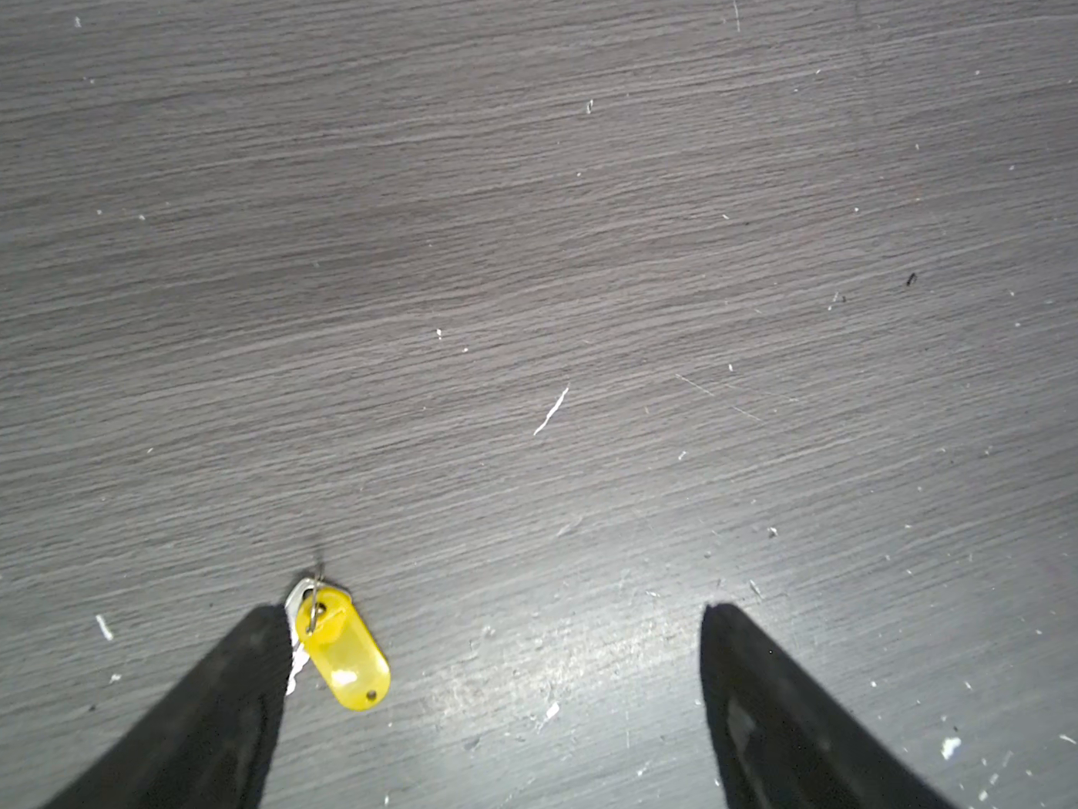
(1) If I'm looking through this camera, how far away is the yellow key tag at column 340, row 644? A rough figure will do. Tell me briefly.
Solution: The camera is separated from the yellow key tag at column 340, row 644 by 20 cm.
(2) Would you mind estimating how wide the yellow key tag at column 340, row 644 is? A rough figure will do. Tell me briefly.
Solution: Edge to edge, the yellow key tag at column 340, row 644 spans 2 cm.
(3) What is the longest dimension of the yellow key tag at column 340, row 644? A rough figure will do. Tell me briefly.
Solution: End to end, the yellow key tag at column 340, row 644 spans about 5 cm.
